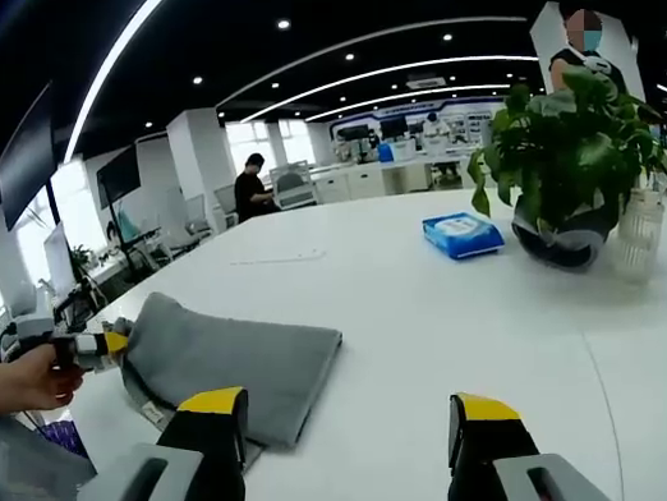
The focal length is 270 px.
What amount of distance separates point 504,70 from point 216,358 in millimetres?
6670

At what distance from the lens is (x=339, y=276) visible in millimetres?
478

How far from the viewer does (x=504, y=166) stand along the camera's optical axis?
36.8 centimetres

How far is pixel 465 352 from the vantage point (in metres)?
0.236

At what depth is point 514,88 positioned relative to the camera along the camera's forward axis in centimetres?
31.1

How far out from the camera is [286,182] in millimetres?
2809

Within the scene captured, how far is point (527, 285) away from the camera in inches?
11.86

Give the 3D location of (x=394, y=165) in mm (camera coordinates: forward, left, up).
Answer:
(2782, -650, 930)

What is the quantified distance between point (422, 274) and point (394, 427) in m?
0.272

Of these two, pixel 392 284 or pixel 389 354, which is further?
pixel 392 284

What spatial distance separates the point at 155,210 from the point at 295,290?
4.218 m

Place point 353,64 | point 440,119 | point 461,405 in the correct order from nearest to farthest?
point 461,405, point 353,64, point 440,119

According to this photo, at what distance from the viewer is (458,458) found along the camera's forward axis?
63mm

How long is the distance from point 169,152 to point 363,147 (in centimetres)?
387.7

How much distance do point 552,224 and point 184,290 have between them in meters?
0.774

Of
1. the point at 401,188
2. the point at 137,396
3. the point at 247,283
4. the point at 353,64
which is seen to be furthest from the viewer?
the point at 353,64

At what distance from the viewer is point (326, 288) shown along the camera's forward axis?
0.448 metres

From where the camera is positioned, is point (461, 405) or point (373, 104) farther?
point (373, 104)

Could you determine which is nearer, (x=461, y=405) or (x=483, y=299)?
(x=461, y=405)

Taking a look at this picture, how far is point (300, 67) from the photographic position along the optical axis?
3.598m

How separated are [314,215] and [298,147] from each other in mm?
5247

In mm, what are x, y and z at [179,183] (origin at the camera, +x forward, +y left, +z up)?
(3705, 2446, 1098)

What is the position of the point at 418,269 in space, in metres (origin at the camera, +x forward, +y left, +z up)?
(0.434, -0.141, -0.030)
